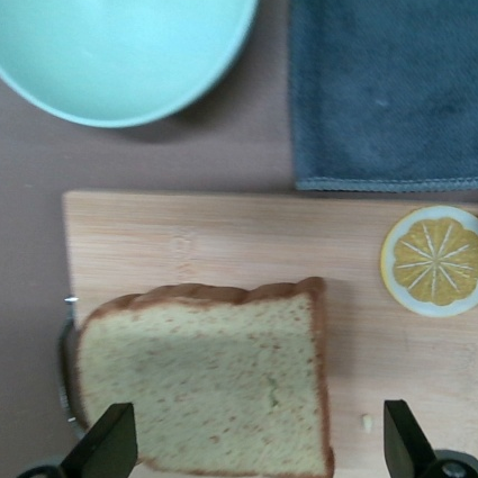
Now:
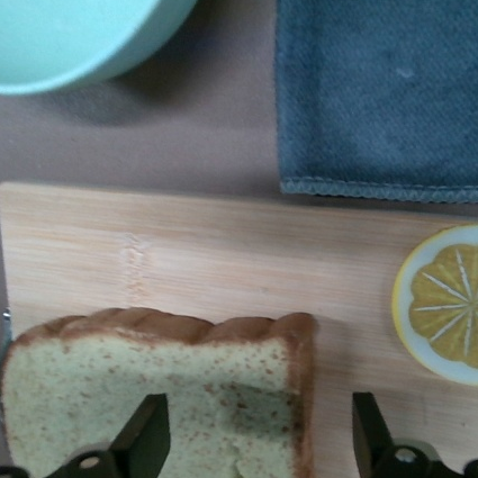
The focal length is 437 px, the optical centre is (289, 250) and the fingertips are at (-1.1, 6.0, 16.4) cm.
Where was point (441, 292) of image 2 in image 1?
[414, 254]
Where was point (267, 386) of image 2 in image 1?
[295, 330]
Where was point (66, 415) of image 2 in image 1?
[135, 371]
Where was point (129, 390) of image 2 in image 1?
[188, 345]
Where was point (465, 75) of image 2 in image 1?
[422, 104]
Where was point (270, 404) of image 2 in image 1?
[298, 343]
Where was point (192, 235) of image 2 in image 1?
[230, 224]
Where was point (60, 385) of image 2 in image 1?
[129, 347]
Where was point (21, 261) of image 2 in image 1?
[85, 254]
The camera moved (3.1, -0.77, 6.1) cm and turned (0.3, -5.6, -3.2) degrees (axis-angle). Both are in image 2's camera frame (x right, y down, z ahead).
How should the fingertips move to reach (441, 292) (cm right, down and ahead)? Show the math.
In image 1: (414, 254)
Lens distortion: small
With the camera's turn undone = (414, 254) rotated by (-0.3, 5.6, 3.2) degrees = (461, 265)
Shift in y = 265 − 292 = -27 px
Pixels from centre = 265 − 250 = 15 px
Depth = (focal length × move down − pixels from centre × move ahead) ÷ shift = (437 × (-0.77) − 15 × 6.1) ÷ (-27) = (-336.49 − 91.5) ÷ (-27) = -427.99 ÷ (-27) = 15.9 cm
Right of the camera = (x − centre x) × depth ÷ focal length = (441 − 289) × 15.9 ÷ 437 = 5.5 cm
Down from the camera = (y − centre y) × depth ÷ focal length = (292 − 250) × 15.9 ÷ 437 = 1.5 cm
Offset = (right, down, depth) − fingertips = (5.5, 1.5, 15.9) − (-1.1, 6.0, 16.4) = (6.6, -4.5, -0.5) cm
Is that point where the fingertips would close? no
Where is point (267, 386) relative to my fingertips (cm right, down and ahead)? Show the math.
In image 1: (295, 330)
Lens distortion: small
With the camera's turn undone = (295, 330) rotated by (-0.3, 5.6, 3.2) degrees = (333, 334)
Shift in x = 333 − 267 = 66 px
Pixels from centre = 333 − 289 = 44 px
Depth = (focal length × move right − pixels from centre × move ahead) ÷ shift = (437 × 3.1 − 44 × 6.1) ÷ 66 = (1354.7 − 268.4) ÷ 66 = 1086.3 ÷ 66 = 16.5 cm
Right of the camera = (x − centre x) × depth ÷ focal length = (267 − 289) × 16.5 ÷ 437 = -0.8 cm
Down from the camera = (y − centre y) × depth ÷ focal length = (386 − 250) × 16.5 ÷ 437 = 5.1 cm
Offset = (right, down, depth) − fingertips = (-0.8, 5.1, 16.5) − (-1.1, 6.0, 16.4) = (0.3, -0.9, 0.1) cm
Is that point where the fingertips would close? yes
